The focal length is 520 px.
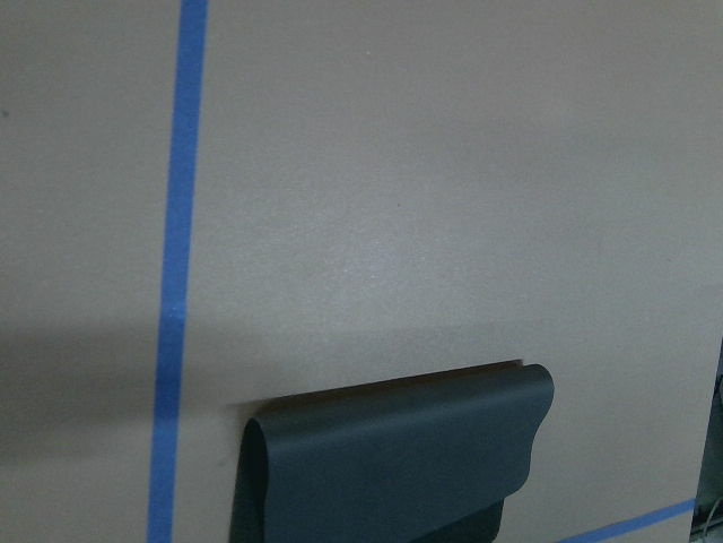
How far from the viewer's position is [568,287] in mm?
318

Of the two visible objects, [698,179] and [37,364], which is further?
[698,179]

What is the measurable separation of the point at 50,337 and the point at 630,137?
1.090ft

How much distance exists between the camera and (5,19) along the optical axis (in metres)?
0.176

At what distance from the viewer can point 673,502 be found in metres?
0.404

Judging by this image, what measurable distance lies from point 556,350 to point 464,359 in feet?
0.232

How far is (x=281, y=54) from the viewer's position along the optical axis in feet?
0.725

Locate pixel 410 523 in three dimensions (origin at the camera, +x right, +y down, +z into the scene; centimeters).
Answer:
(2.5, 13.2, 27.1)

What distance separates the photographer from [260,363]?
23.4cm

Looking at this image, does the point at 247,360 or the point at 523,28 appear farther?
the point at 523,28

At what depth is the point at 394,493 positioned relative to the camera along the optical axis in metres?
0.261

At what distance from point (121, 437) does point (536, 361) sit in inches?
8.96

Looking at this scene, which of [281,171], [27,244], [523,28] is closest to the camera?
[27,244]

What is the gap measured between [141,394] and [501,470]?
201mm

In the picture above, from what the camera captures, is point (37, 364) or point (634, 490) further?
point (634, 490)

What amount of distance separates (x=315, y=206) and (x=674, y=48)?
0.882 feet

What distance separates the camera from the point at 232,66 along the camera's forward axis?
212 mm

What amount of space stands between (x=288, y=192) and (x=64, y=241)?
3.52 inches

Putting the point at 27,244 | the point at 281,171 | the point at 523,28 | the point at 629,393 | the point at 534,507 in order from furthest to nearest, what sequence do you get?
the point at 629,393, the point at 534,507, the point at 523,28, the point at 281,171, the point at 27,244

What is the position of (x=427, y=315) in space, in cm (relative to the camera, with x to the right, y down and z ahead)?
(3.4, 2.4, 27.3)

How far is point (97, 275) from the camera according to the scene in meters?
0.200

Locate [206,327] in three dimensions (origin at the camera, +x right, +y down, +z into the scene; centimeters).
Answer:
(-6.6, 2.5, 22.1)

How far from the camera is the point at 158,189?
0.675ft
